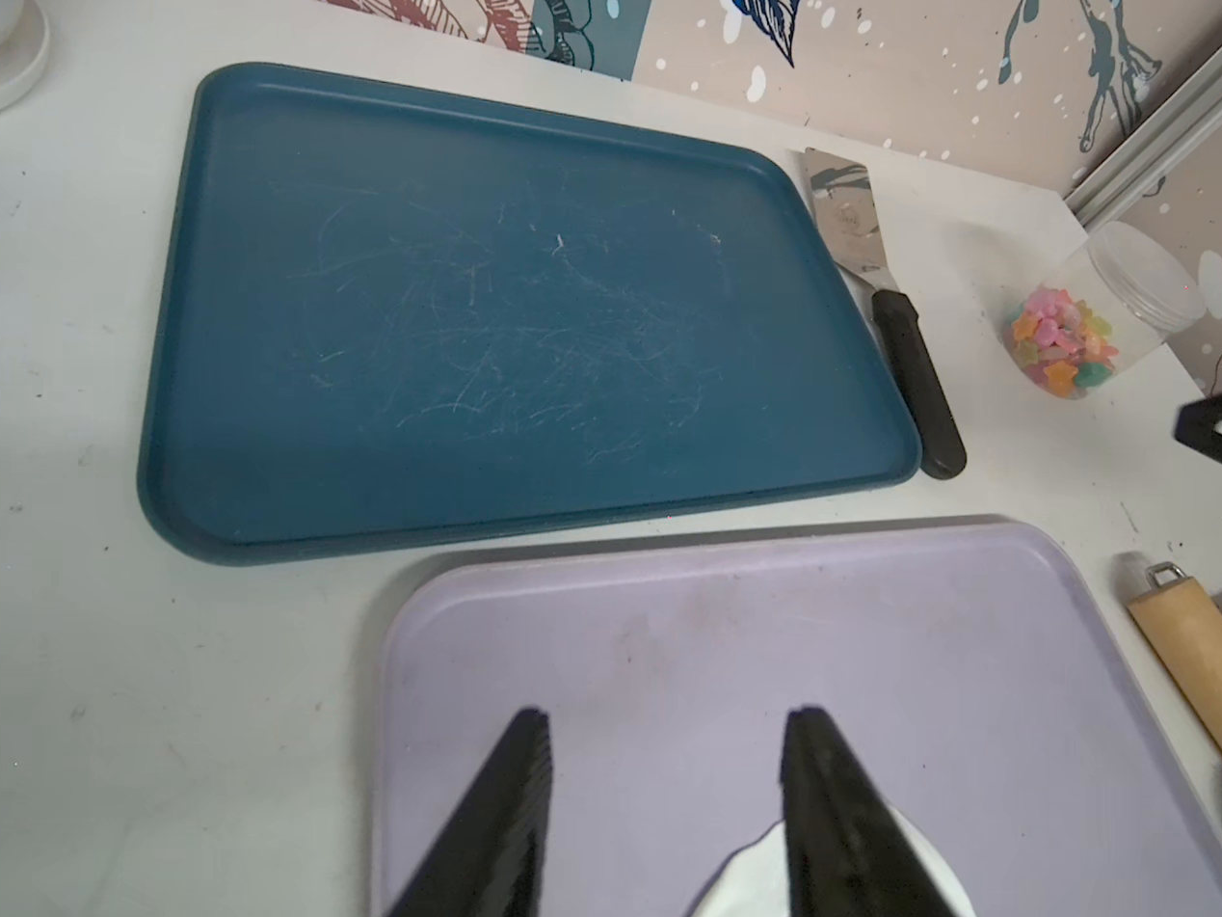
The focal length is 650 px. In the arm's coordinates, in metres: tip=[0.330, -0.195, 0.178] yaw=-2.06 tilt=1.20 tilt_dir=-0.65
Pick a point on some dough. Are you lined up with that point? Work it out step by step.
Dough: pixel (730, 903)
Spot straight below the gripper: (474, 852)
Error right in the picture ≈ 0.090 m
Error up in the picture ≈ -0.012 m
Picture right, in the arm's axes = (cos(yaw), sin(yaw)) = (cos(-2.06), sin(-2.06)) = (-0.470, -0.883)
Picture up, in the arm's axes = (-sin(yaw), cos(yaw)) = (0.883, -0.470)
Move = error right × picture right + error up × picture up = 0.090 × (-0.470, -0.883) + (-0.012) × (0.883, -0.470) = (-0.053, -0.074) m
Goal = tip + move = (0.330, -0.195) + (-0.053, -0.074) = (0.277, -0.269) m
Length of the move = √((-0.053)² + (-0.074)²) = 0.091 m
Lined up (within 0.02 m)? 0.091 ≥ 0.02, so no
